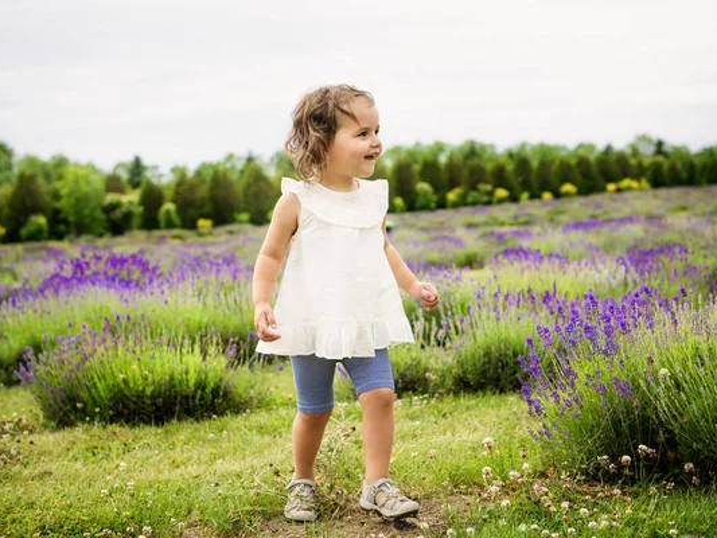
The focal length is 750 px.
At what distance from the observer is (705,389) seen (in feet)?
9.67

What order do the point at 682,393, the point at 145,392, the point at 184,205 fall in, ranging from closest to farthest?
the point at 682,393, the point at 145,392, the point at 184,205

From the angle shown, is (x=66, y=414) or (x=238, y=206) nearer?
(x=66, y=414)

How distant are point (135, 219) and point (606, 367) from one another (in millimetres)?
30941

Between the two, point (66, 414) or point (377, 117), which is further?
point (66, 414)

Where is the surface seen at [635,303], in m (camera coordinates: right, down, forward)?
(1.34, 0.17, 3.67)

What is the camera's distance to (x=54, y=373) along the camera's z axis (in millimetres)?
4762

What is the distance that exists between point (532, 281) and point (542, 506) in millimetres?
4393

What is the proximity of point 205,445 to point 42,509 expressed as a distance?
1155mm

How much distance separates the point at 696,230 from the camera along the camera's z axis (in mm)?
11143

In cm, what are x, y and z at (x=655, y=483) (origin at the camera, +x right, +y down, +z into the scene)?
(116, 84, 296)

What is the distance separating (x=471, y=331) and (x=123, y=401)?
2304 millimetres

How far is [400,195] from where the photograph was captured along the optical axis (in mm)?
35615

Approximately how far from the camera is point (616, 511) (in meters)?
2.66

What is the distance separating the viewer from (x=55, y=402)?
15.7 feet

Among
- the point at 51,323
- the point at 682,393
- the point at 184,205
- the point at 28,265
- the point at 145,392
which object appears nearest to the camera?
the point at 682,393

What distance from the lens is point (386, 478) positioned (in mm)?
2872

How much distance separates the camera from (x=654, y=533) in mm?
2563

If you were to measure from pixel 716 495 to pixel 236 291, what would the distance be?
458 cm

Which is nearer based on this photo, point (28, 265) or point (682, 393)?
point (682, 393)

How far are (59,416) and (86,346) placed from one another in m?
0.47

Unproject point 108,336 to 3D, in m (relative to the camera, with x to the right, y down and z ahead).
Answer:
(-1.62, 0.44, 4.86)

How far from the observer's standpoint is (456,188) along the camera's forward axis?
127 feet
